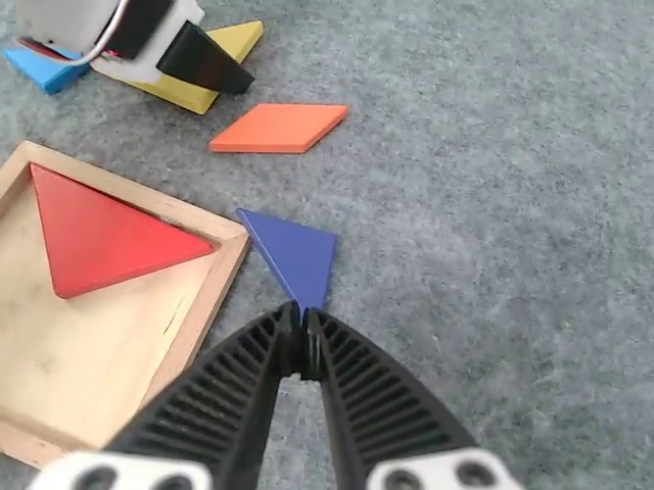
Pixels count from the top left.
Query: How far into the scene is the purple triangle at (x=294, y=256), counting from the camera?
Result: 21.5 cm
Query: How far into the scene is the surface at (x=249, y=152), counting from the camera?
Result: 24.4 cm
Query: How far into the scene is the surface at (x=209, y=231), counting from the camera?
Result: 22.2 cm
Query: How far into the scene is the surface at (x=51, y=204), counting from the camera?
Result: 21.7 cm
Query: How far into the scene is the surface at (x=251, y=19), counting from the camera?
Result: 27.8 cm
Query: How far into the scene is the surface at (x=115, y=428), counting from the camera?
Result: 19.3 cm
